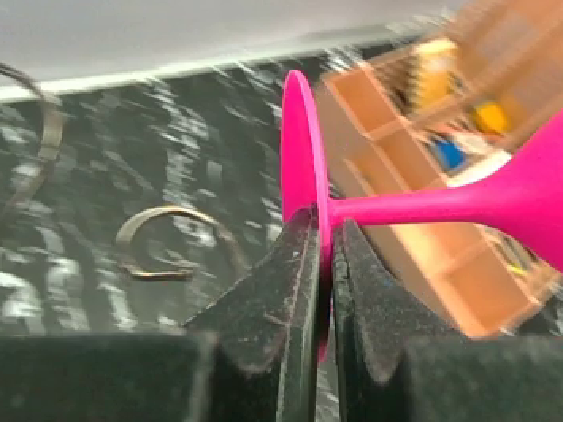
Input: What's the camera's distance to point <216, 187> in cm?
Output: 66.0
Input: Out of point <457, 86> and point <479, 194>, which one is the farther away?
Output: point <457, 86>
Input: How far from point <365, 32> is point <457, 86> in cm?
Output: 15.6
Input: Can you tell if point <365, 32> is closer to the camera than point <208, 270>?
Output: No
